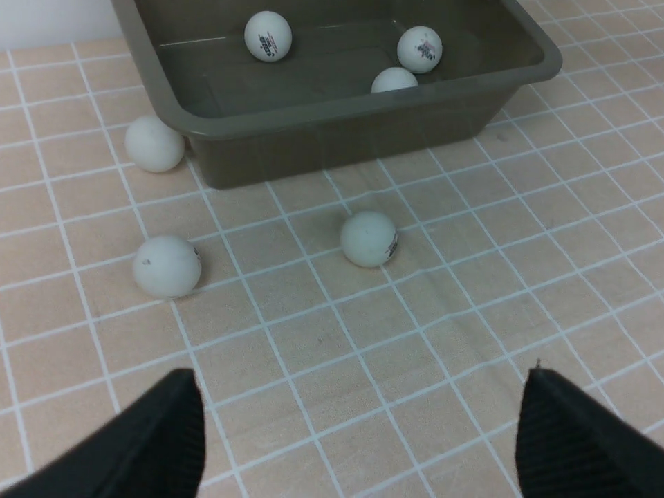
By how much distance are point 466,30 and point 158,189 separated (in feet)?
0.983

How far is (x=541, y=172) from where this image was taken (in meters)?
0.535

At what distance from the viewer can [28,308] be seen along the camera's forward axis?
37.9 cm

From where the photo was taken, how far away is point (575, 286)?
1.525ft

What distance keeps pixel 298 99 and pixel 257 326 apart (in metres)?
0.219

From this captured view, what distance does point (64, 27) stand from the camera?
52.3 centimetres

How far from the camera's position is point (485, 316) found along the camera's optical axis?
43.4 cm

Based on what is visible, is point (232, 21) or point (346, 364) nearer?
point (346, 364)

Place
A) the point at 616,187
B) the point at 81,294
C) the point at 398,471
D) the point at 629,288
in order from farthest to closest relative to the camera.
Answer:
1. the point at 616,187
2. the point at 629,288
3. the point at 81,294
4. the point at 398,471

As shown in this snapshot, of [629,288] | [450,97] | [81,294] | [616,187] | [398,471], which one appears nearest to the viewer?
[398,471]

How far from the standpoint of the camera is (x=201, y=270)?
1.286ft

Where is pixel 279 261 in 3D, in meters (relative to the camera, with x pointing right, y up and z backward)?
(-0.036, -0.008, -0.431)

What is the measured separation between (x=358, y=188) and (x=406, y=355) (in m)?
0.144

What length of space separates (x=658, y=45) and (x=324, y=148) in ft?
1.554

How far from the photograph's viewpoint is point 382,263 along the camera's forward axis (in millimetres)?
446

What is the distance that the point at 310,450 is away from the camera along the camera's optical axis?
0.357 meters

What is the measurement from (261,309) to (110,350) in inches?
3.69

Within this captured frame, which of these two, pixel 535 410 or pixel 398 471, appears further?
pixel 398 471

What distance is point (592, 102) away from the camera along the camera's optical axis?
2.005 ft

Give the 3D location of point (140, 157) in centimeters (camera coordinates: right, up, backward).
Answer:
(-13.3, 6.4, -44.2)

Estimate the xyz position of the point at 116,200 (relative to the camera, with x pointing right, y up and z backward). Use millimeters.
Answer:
(-149, 33, -438)

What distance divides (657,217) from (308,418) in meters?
0.355
